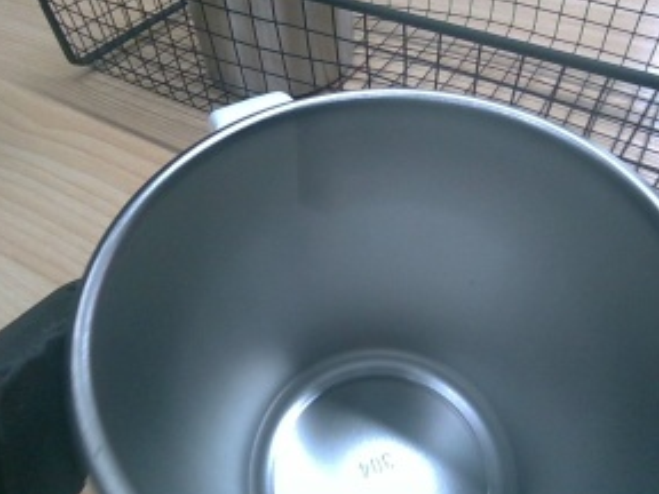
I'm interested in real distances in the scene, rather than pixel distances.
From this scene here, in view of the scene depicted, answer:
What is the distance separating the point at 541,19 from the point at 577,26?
0.023 metres

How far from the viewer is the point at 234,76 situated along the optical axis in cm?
26.8

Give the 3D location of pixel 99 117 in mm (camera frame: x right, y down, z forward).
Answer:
(-127, -72, 279)

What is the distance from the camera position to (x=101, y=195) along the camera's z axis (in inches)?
9.30

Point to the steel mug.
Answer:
[408, 323]

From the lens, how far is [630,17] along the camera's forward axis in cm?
31.2

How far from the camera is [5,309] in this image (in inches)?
7.73

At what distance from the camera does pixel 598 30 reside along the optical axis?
0.303 meters

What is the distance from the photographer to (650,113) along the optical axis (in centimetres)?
24.8

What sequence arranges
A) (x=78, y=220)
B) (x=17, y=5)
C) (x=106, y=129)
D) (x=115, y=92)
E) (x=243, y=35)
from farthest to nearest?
(x=17, y=5)
(x=115, y=92)
(x=106, y=129)
(x=243, y=35)
(x=78, y=220)

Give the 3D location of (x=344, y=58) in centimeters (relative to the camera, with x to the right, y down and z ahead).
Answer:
(0.9, -10.7, 28.2)

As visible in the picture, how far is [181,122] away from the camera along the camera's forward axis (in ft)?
0.884

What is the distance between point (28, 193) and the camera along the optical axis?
0.241 metres

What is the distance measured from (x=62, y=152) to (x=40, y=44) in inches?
5.18

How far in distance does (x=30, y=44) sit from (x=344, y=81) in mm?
223

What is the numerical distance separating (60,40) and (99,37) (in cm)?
4.9

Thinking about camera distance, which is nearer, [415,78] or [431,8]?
[415,78]

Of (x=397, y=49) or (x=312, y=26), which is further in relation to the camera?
(x=397, y=49)
